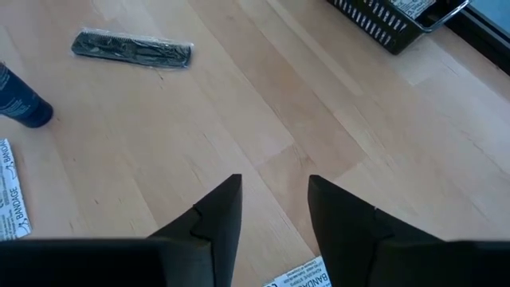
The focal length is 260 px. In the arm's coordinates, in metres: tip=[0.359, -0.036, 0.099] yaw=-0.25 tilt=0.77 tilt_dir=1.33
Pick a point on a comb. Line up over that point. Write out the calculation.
Comb: at (162, 53)
Where the gripper would land: (266, 220)
Offset right in the image ~ -0.110 m
Offset up in the image ~ 0.170 m
Image right, in the arm's axes = (cos(yaw), sin(yaw)) = (cos(-0.25), sin(-0.25)) = (0.969, -0.247)
Image up, in the arm's axes = (-sin(yaw), cos(yaw)) = (0.247, 0.969)
Move = offset right * image right + offset up * image up = -0.110 * (0.969, -0.247) + 0.170 * (0.247, 0.969) = (-0.065, 0.192) m
Target = tip + move = (0.359, -0.036) + (-0.065, 0.192) = (0.294, 0.156) m
Distance to move = sqrt((-0.065)**2 + 0.192**2) = 0.203 m
Lined up before moving (within 0.02 m)? 0.203 >= 0.02, so no
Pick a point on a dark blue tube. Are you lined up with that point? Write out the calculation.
Dark blue tube: at (24, 106)
Where the gripper would land: (266, 220)
Offset right in the image ~ -0.206 m
Offset up in the image ~ 0.087 m
Image right, in the arm's axes = (cos(yaw), sin(yaw)) = (cos(-0.25), sin(-0.25)) = (0.969, -0.247)
Image up, in the arm's axes = (-sin(yaw), cos(yaw)) = (0.247, 0.969)
Move = offset right * image right + offset up * image up = -0.206 * (0.969, -0.247) + 0.087 * (0.247, 0.969) = (-0.178, 0.135) m
Target = tip + move = (0.359, -0.036) + (-0.178, 0.135) = (0.181, 0.099) m
Distance to move = sqrt((-0.178)**2 + 0.135**2) = 0.223 m
Lined up (within 0.02 m)? 0.223 >= 0.02, so no
